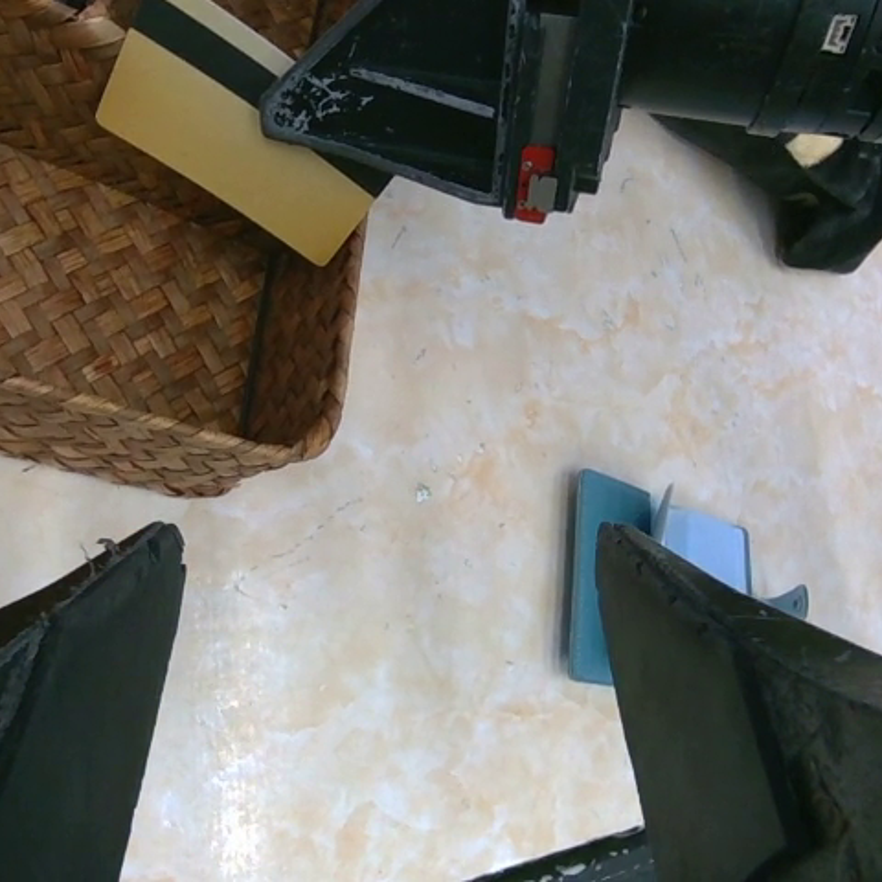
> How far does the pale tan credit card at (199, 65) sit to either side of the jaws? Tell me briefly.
I'd say 2.2 in to the left.
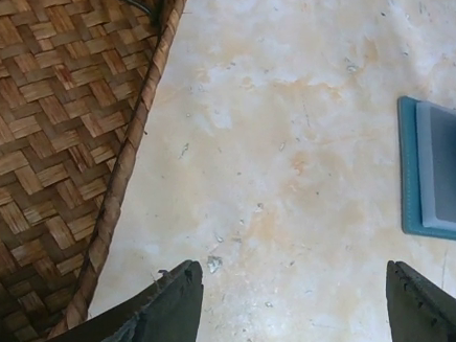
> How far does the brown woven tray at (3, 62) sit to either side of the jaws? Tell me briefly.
I'd say 5.4 in to the left.
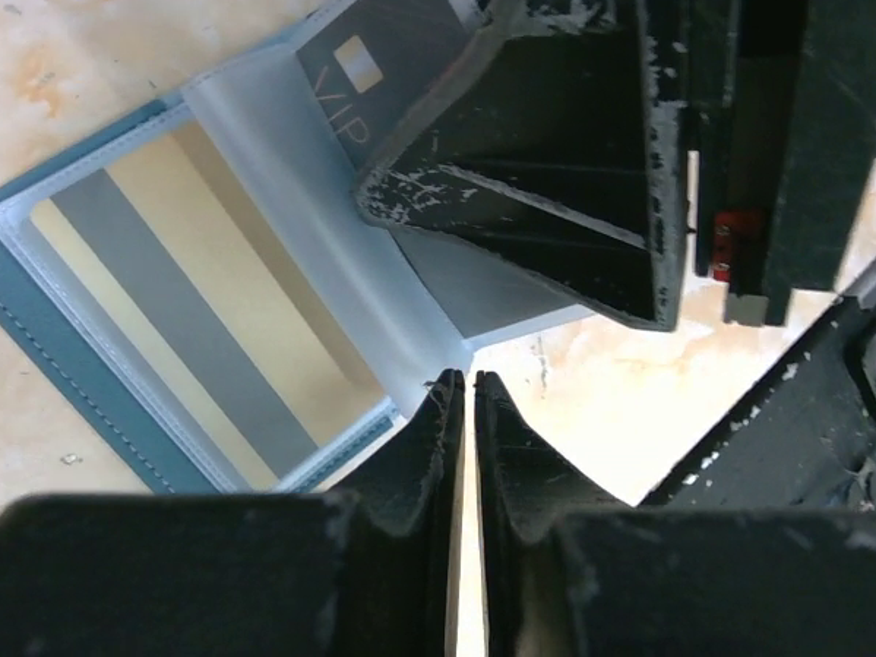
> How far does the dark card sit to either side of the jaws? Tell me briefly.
I'd say 0.8 in to the left.
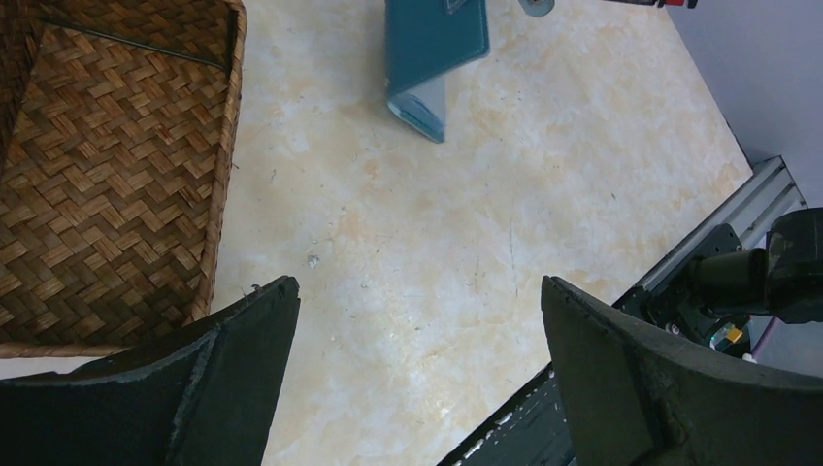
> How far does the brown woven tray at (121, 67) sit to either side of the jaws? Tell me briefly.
I'd say 7.3 in to the left.
